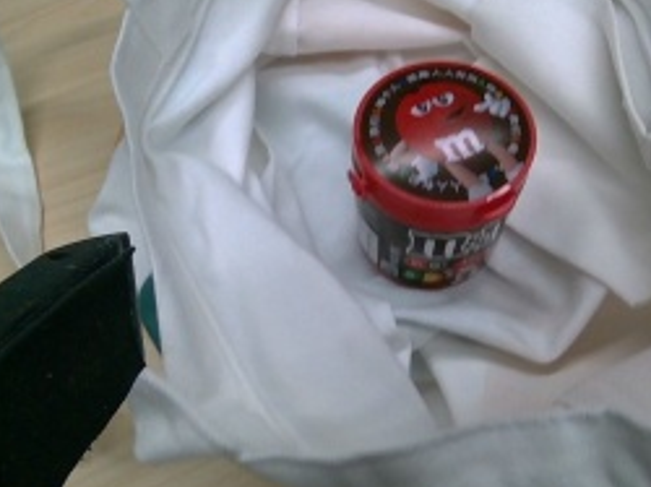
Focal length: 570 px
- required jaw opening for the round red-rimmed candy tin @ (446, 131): 57 mm
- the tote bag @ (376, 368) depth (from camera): 188 mm
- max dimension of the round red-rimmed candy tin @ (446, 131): 88 mm
